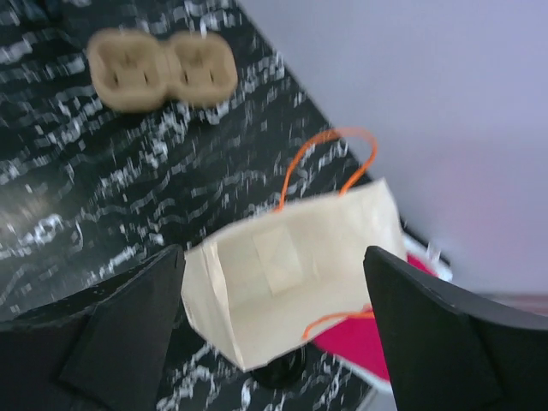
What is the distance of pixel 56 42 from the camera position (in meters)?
0.526

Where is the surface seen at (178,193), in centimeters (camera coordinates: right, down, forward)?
(-16.3, -2.7, 55.4)

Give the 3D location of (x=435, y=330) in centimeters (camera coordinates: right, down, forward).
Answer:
(4.0, 3.1, 8.4)

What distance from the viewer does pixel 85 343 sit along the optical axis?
0.238 ft

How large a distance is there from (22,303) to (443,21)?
67.3 centimetres

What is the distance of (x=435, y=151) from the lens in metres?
0.569

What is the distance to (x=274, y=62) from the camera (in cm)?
68.0

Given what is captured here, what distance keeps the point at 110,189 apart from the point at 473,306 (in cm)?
53.3

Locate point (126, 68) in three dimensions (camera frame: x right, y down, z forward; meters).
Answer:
(-0.240, -0.223, 0.528)

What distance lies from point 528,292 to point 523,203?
0.675 ft

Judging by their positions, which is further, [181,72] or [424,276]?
[181,72]

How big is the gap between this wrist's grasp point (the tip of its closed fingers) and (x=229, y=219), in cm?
43.7

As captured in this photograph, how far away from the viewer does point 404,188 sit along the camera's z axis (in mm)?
672

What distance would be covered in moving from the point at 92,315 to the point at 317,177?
0.607 metres

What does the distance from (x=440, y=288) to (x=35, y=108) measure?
599 mm

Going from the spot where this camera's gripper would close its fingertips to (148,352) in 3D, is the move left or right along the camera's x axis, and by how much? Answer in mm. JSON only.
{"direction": "left", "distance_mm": 40}

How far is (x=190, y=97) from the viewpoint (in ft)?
1.729

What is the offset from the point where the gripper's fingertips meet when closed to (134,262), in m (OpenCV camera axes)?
(-0.215, 0.062, 0.360)

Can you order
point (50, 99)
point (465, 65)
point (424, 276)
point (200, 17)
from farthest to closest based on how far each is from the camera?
point (200, 17) > point (50, 99) > point (465, 65) > point (424, 276)

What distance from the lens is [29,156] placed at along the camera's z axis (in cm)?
48.1

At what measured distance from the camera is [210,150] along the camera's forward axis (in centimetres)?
58.9

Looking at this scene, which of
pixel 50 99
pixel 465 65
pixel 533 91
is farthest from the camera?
pixel 50 99

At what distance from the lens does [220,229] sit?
569 mm

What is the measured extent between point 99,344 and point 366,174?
686 mm

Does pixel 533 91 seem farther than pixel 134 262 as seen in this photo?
No

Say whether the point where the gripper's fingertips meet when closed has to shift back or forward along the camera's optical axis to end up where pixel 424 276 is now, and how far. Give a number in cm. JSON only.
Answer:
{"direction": "back", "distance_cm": 4.6}

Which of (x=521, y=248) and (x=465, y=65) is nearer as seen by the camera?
(x=465, y=65)
